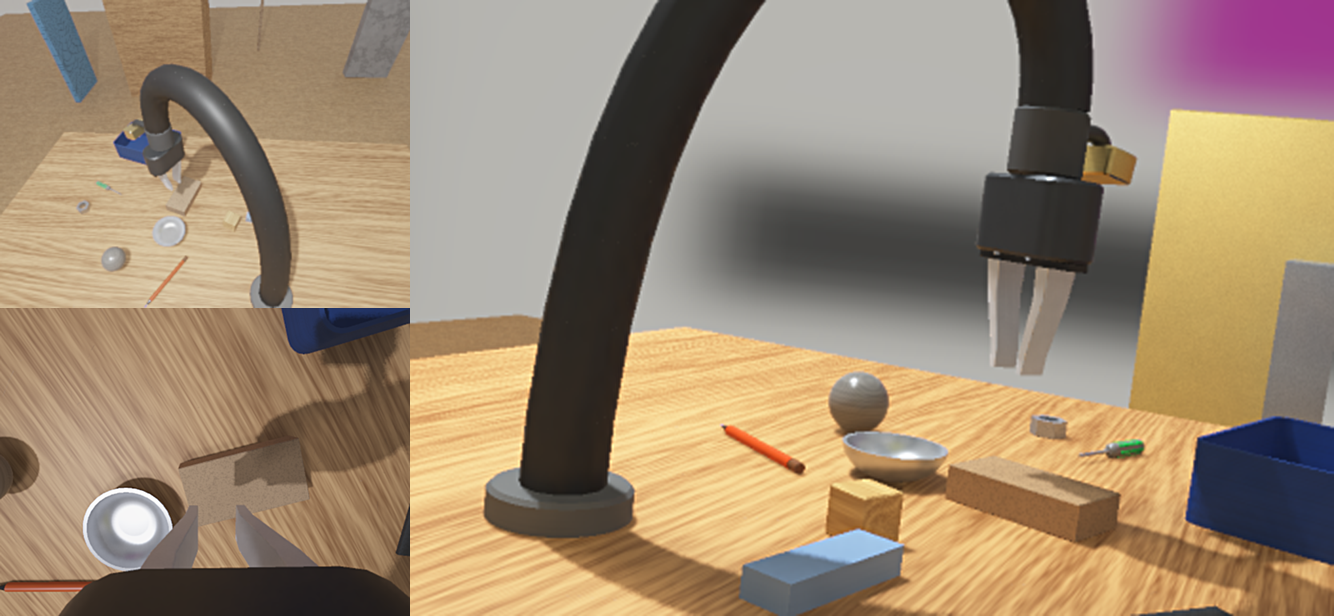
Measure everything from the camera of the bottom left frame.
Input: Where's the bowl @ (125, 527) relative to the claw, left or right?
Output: left
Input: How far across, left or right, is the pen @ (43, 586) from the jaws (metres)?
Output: left: 0.178
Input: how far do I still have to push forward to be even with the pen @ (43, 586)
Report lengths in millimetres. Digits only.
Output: 96
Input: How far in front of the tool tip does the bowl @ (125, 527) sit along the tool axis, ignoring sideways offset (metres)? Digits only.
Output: 0.099
